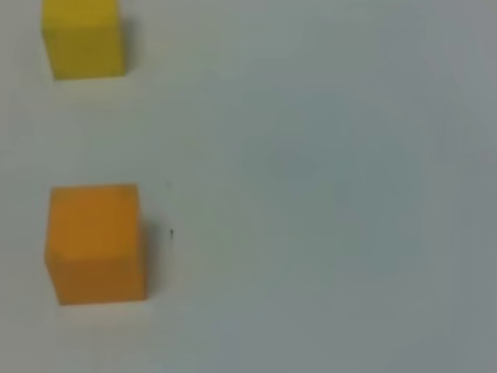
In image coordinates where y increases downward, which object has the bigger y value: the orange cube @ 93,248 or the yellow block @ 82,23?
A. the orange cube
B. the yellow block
A

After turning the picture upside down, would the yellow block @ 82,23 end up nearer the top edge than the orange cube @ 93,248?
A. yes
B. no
B

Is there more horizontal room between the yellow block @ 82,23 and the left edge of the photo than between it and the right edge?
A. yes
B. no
B

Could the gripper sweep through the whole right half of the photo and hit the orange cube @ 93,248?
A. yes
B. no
B

